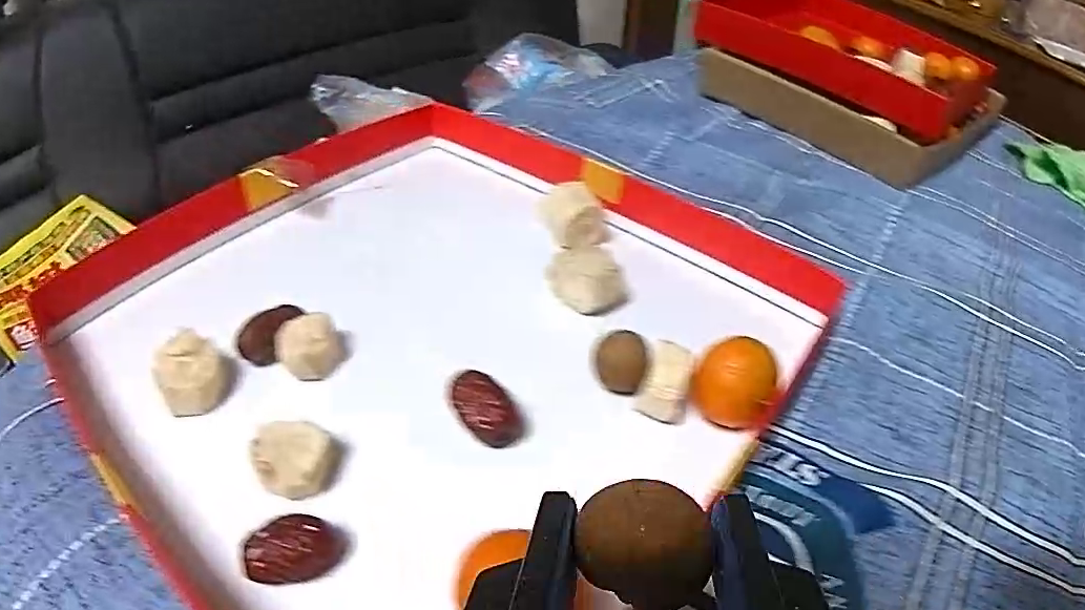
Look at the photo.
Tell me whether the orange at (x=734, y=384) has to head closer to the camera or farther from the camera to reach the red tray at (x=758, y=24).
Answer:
Farther.
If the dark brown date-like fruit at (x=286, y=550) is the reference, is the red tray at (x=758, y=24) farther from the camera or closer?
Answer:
Farther.
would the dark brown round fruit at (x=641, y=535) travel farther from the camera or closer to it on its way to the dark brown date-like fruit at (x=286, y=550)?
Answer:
Farther.
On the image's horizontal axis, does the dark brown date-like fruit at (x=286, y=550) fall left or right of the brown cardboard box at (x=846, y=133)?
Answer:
Left.
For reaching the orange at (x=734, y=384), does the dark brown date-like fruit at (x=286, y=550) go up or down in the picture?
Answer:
Up.
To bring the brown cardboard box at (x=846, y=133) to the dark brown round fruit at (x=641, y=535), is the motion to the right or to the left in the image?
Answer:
Left.
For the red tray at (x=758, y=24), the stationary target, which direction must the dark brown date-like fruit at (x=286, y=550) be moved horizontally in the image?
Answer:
Right.
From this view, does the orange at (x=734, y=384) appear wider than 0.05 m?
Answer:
No.
